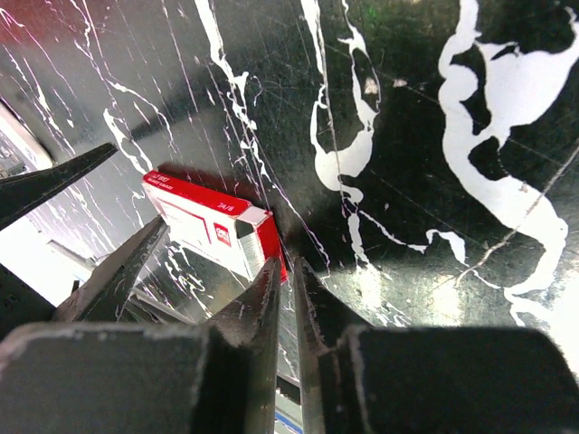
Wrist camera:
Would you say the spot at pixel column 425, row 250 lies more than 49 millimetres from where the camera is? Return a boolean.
true
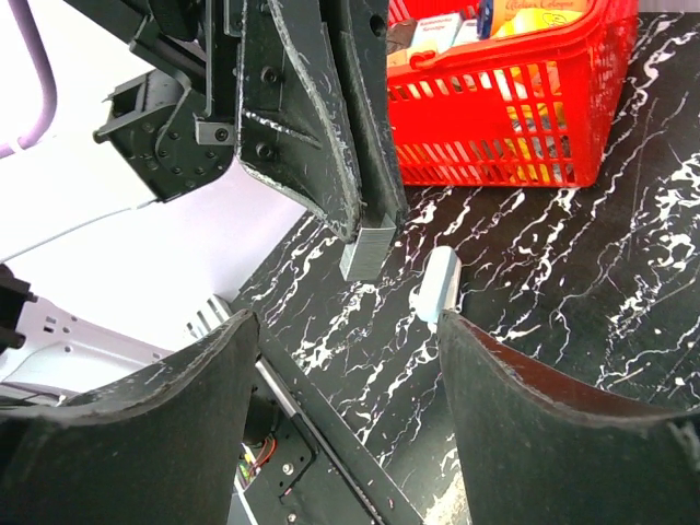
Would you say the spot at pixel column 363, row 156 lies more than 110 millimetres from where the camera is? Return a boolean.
true
